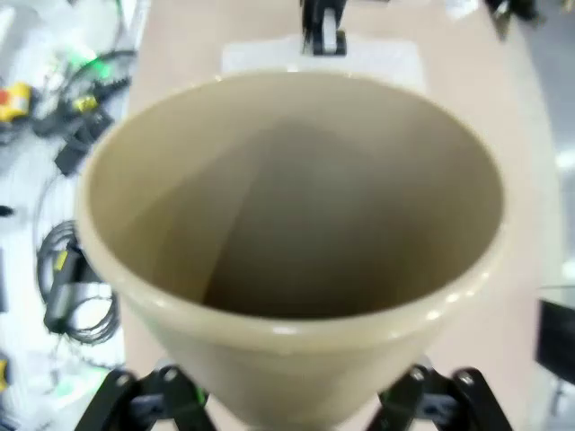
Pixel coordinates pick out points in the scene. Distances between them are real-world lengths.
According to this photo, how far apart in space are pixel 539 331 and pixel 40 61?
1512 mm

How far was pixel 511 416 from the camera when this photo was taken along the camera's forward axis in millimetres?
365

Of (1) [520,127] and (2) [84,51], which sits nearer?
(1) [520,127]

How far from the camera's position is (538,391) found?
120.9 cm

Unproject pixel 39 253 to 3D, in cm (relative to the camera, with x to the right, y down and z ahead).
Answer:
(-49.4, 5.2, 51.4)

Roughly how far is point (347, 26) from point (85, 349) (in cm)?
72.3

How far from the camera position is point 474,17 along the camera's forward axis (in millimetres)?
415

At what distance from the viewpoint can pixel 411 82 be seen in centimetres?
31.9

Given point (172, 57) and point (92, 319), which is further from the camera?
point (92, 319)

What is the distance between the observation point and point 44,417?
0.379m

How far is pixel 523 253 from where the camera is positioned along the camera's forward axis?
1.252ft

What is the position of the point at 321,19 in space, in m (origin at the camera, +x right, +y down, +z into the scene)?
(0.025, -0.161, 0.216)

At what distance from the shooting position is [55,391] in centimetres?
46.0

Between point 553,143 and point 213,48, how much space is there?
1728 millimetres

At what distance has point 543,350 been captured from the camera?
692mm

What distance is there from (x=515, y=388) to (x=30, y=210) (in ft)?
3.085

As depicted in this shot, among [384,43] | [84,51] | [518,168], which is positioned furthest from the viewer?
[84,51]

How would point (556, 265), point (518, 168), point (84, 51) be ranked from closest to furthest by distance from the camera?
point (518, 168), point (84, 51), point (556, 265)

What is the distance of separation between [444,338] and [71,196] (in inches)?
26.36

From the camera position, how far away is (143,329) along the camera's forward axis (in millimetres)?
377

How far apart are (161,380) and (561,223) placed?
5.953ft

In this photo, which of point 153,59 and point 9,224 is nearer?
point 153,59

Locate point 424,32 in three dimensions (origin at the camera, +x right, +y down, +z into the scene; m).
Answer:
(0.209, -0.300, 0.410)
